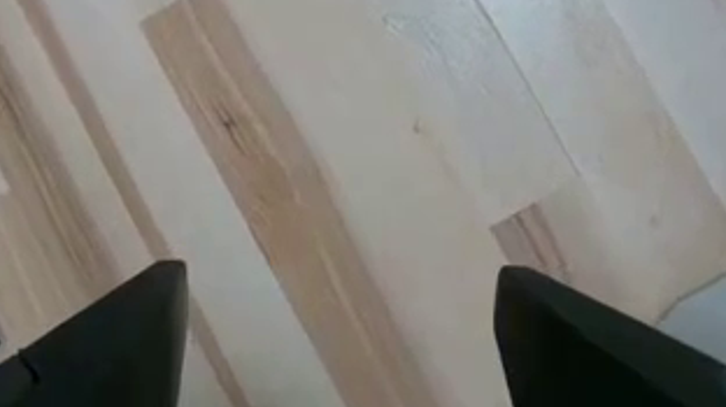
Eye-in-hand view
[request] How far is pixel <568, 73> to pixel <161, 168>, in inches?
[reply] The actual distance between pixel <568, 73> and pixel <161, 168> is close to 7.0 inches.
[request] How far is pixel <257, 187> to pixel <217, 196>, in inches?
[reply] The actual distance between pixel <257, 187> and pixel <217, 196> is close to 0.7 inches.
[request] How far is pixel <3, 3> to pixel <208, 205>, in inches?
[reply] The actual distance between pixel <3, 3> and pixel <208, 205> is close to 5.2 inches.
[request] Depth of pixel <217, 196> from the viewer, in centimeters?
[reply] Pixel <217, 196> has a depth from the camera of 32.4 centimeters.
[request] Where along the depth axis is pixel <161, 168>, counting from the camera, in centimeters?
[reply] Pixel <161, 168> is at a depth of 32.3 centimeters.
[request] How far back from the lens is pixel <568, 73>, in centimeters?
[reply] From where the picture was taken, pixel <568, 73> is about 32.6 centimeters away.
